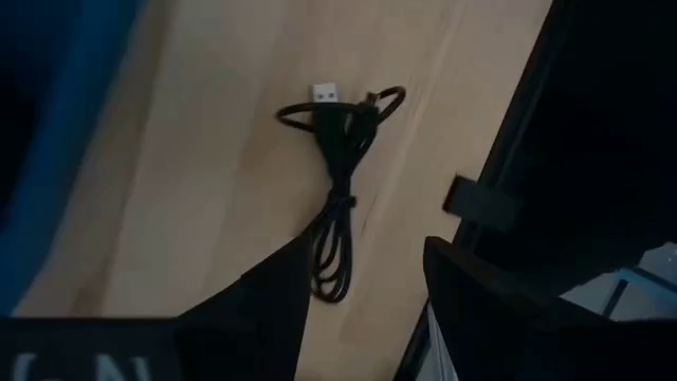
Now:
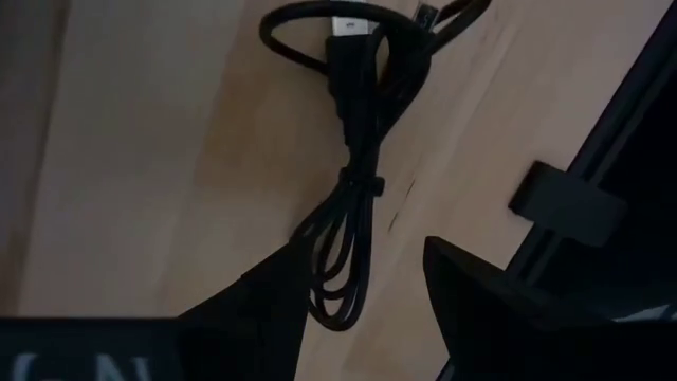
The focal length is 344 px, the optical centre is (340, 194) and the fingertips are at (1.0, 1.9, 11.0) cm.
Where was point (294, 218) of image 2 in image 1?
[298, 223]
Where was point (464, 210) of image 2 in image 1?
[413, 212]
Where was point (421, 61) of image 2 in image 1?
[371, 129]
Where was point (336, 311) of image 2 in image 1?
[331, 290]
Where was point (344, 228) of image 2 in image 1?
[332, 231]
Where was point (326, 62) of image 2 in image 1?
[313, 125]
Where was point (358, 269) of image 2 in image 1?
[345, 259]
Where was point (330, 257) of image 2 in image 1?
[324, 253]
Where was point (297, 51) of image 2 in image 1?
[295, 121]
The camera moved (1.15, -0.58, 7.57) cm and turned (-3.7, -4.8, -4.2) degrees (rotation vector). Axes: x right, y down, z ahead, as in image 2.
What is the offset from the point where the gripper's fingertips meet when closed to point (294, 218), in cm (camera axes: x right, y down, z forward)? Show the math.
Same point in image 1: (298, 223)
Lens distortion: small
Without the rotation = (298, 223) rotated by (3.7, 4.8, 4.2) degrees = (326, 199)
Parallax in x = 326 - 294 = 32 px
Pixels from centre = 326 - 340 = -14 px
Depth = (focal length * move right - pixels from centre * move ahead) / parallax = (344 * 1.15 - (-14) * 7.57) / 32 = (395.6 - (-105.98)) / 32 = 501.58 / 32 = 15.7 cm
Right of the camera = (x - centre x) * depth / focal length = (294 - 340) * 15.7 / 344 = -2.1 cm
Down from the camera = (y - centre y) * depth / focal length = (218 - 194) * 15.7 / 344 = 1.1 cm
Offset = (right, down, depth) - fingertips = (-2.1, 1.1, 15.7) - (1.0, 1.9, 11.0) = (-3.1, -0.8, 4.7) cm
Would closing now pinch that exact spot? no
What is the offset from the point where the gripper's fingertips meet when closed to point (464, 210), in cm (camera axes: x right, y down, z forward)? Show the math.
Same point in image 1: (413, 212)
Lens distortion: small, but there's too little parallax to triangulate reliably
Estimated depth ~ 16.9 cm
Right of the camera = (x - centre x) * depth / focal length = (464 - 340) * 16.9 / 344 = 6.1 cm
Down from the camera = (y - centre y) * depth / focal length = (210 - 194) * 16.9 / 344 = 0.8 cm
Offset = (right, down, depth) - fingertips = (6.1, 0.8, 16.9) - (1.0, 1.9, 11.0) = (5.1, -1.1, 5.9) cm
Would closing now pinch that exact spot? no
